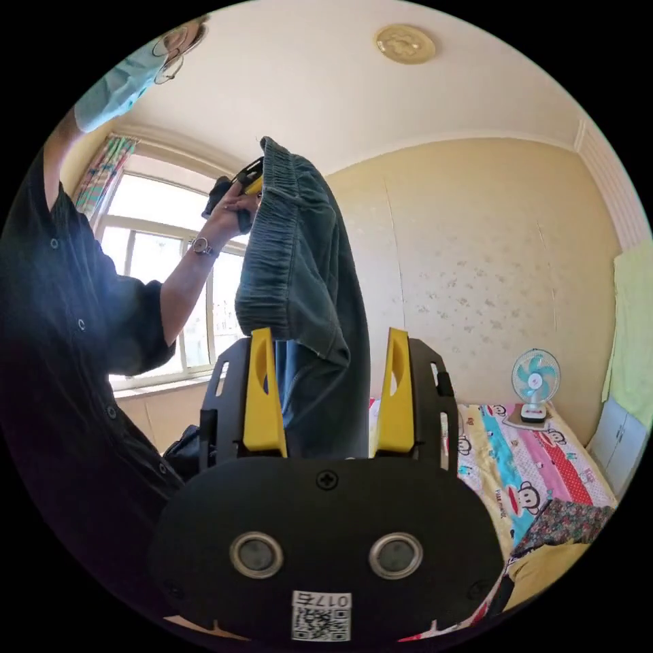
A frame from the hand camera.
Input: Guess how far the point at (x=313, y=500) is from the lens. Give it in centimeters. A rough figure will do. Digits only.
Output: 4
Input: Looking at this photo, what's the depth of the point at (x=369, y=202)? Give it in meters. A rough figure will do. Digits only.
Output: 1.32
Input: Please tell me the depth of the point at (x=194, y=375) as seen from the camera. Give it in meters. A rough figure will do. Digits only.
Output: 1.26
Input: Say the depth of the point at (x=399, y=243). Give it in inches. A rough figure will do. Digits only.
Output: 48
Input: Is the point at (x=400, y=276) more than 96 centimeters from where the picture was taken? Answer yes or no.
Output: yes
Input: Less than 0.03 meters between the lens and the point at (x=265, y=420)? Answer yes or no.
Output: no
